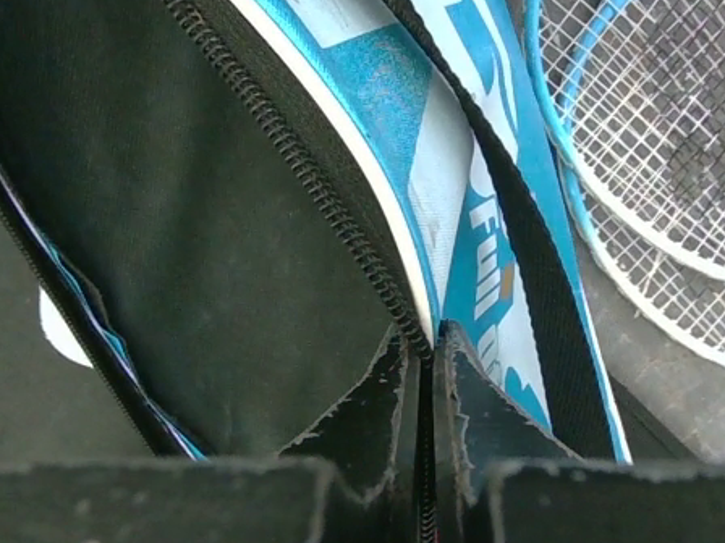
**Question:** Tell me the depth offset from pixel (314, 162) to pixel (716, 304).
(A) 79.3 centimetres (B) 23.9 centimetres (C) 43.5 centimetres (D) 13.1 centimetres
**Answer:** B

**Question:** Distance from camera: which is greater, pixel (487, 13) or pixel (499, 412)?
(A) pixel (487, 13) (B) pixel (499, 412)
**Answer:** A

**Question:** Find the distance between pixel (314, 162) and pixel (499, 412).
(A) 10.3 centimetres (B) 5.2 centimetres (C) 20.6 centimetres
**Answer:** B

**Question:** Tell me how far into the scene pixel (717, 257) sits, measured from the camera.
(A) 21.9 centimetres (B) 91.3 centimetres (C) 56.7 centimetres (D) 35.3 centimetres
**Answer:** D

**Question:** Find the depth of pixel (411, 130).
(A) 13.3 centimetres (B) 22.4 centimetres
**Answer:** A

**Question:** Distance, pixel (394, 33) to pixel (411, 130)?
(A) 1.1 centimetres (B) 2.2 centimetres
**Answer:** B

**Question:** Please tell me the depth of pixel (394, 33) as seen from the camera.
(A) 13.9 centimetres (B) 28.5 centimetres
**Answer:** A

